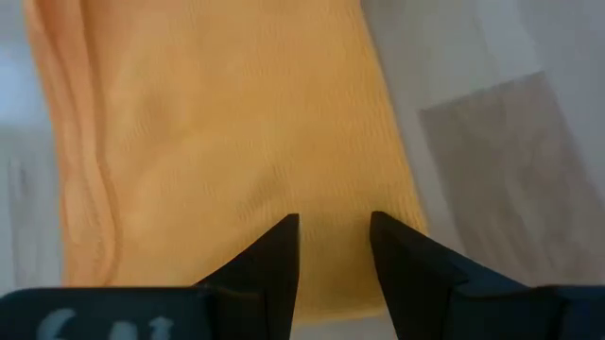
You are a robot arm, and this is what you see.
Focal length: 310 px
Compute the lateral displacement of the orange microfiber towel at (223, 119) from the center of the fingertips. Give it in centimetres. Just the number. Use signs: + is right.
-5
vertical offset, wrist-cam image, gripper line to the orange microfiber towel
Give it in centimetres. Just the number. Count down as positive.
-3
Along the approach axis, how far is the orange microfiber towel ahead of the jaws, in centimetres? Just the number.
4
